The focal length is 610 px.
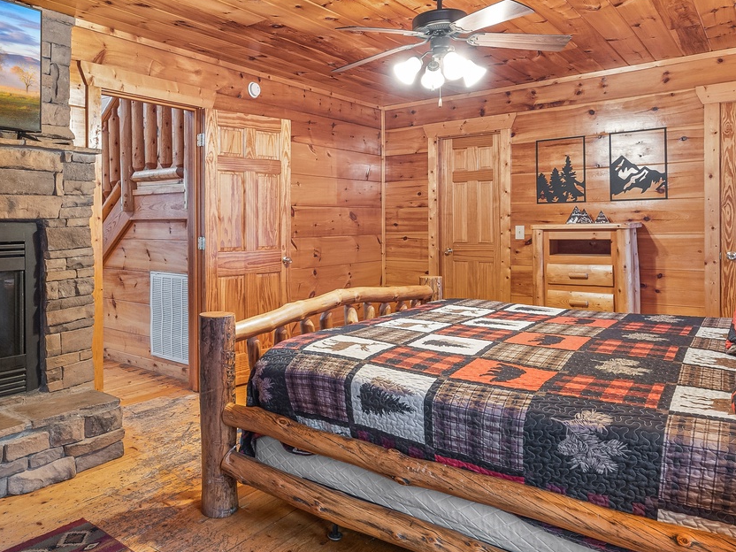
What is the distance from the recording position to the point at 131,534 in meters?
2.40

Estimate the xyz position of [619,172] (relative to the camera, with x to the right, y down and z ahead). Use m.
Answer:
(1.96, -0.86, 5.20)

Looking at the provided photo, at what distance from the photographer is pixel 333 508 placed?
88.5 inches

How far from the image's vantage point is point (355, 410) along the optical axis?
2.15 m

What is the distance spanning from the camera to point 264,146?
472 centimetres

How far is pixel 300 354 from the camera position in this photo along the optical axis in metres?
2.37

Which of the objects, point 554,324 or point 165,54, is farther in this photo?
point 165,54

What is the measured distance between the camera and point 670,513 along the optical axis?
171 centimetres

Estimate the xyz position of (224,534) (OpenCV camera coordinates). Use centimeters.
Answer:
(-59, 103, 245)

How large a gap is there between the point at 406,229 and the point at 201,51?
110 inches

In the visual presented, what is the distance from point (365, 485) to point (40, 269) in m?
2.09

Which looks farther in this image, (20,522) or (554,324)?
(554,324)

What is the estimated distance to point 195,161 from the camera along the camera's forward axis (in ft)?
14.0

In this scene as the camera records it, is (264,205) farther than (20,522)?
Yes

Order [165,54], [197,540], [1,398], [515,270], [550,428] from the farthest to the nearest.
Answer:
[515,270] → [165,54] → [1,398] → [197,540] → [550,428]

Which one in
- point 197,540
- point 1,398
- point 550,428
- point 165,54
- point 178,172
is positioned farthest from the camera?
point 178,172

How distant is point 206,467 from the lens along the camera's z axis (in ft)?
8.39

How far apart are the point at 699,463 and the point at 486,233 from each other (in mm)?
4135

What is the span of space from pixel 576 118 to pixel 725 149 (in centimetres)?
106

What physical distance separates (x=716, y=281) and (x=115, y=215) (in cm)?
475

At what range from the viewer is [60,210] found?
3086mm

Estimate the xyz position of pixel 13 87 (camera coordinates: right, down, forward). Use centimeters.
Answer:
(-187, -100, 287)

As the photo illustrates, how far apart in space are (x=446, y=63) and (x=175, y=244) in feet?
8.32
